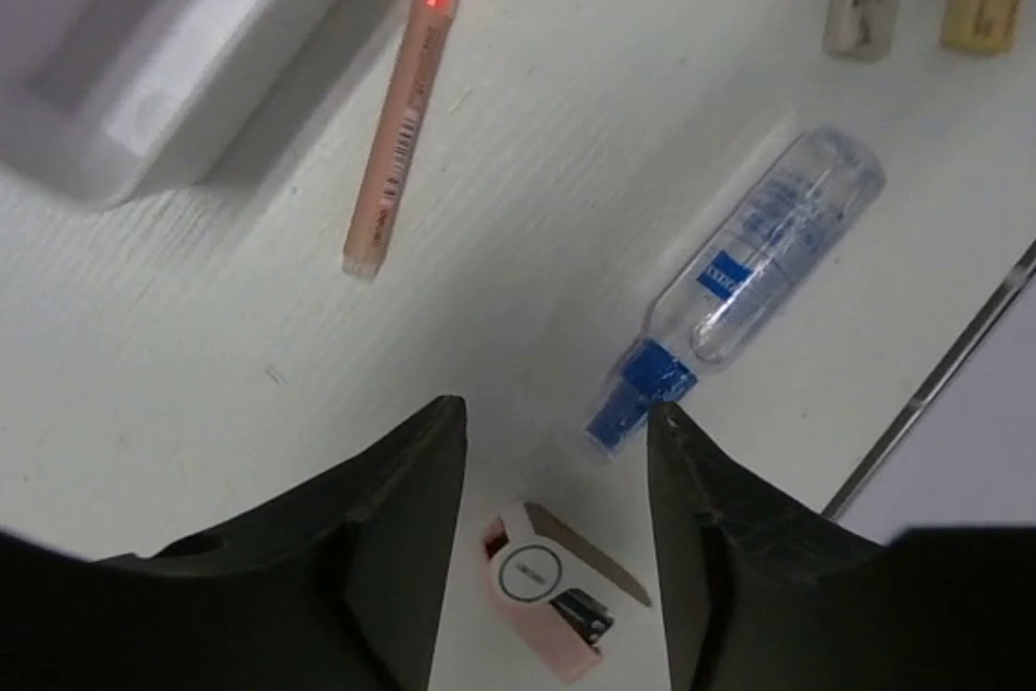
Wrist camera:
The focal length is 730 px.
Input: I'm curious how wide the blue-capped silver tube at pixel column 752, row 281 is. Answer in cm. Return JSON.
Output: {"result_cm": 3.2}
Input: Need to know how long the blue-capped silver tube at pixel column 752, row 281 is before moving on. Answer in cm. Return JSON.
Output: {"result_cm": 13.0}
Input: From this vantage point, how far off is the pink stick at pixel column 400, row 104? Answer in cm. Return JSON.
Output: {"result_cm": 21.1}
